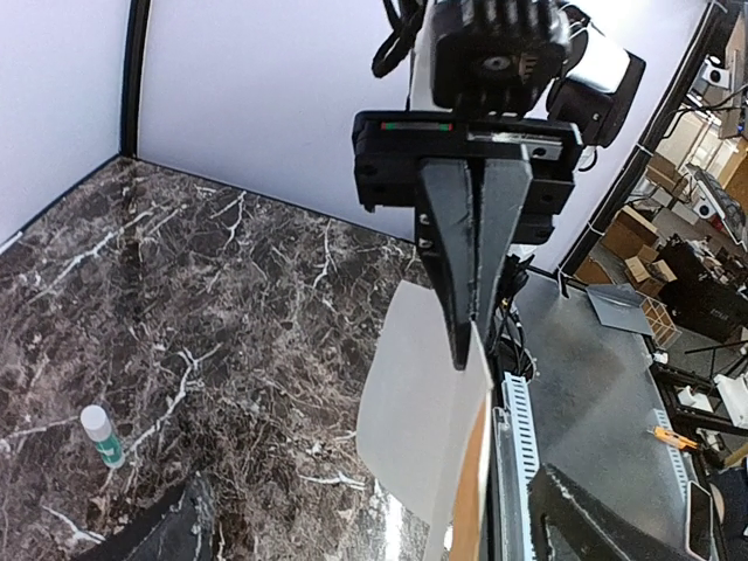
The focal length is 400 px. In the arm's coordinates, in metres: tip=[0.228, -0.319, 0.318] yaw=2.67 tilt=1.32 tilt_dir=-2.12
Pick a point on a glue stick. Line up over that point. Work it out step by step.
Glue stick: pixel (95, 420)
Spot straight below the gripper: below the image
Gap right in the image ≈ -0.172 m
Gap up in the image ≈ 0.095 m
Image right, in the arm's axes = (cos(yaw), sin(yaw)) = (cos(2.67), sin(2.67)) = (-0.891, 0.454)
Image up, in the arm's axes = (-sin(yaw), cos(yaw)) = (-0.454, -0.891)
Move = gap right × image right + gap up × image up = -0.172 × (-0.891, 0.454) + 0.095 × (-0.454, -0.891) = (0.110, -0.163) m
Goal = tip + move = (0.228, -0.319) + (0.110, -0.163) = (0.338, -0.482) m
Distance to move = √(0.110² + (-0.163)²) = 0.197 m
Lined up before the move (within 0.02 m)? 0.197 ≥ 0.02, so no
